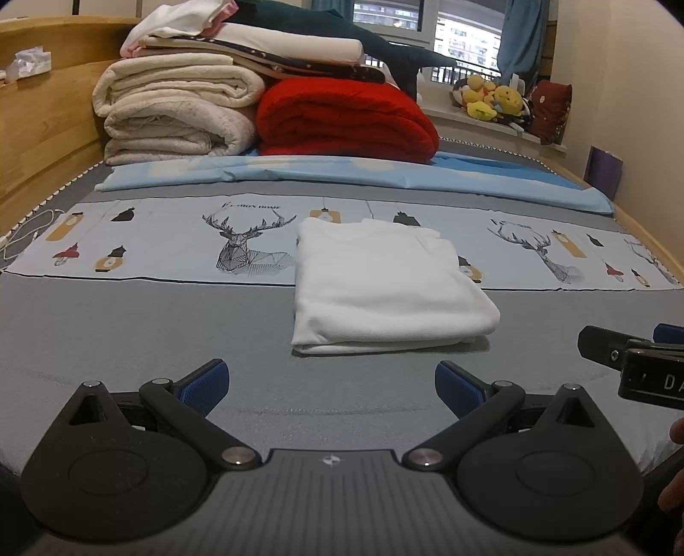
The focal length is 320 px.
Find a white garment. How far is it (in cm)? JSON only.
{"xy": [385, 287], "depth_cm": 37.7}
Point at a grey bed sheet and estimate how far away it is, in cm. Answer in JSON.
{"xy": [150, 334], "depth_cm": 34.6}
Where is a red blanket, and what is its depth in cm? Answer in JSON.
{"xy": [346, 120], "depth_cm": 84.1}
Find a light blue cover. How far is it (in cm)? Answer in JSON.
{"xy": [342, 175], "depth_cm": 78.2}
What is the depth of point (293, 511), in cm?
4.5
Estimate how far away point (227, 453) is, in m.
0.059
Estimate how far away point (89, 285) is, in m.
0.401
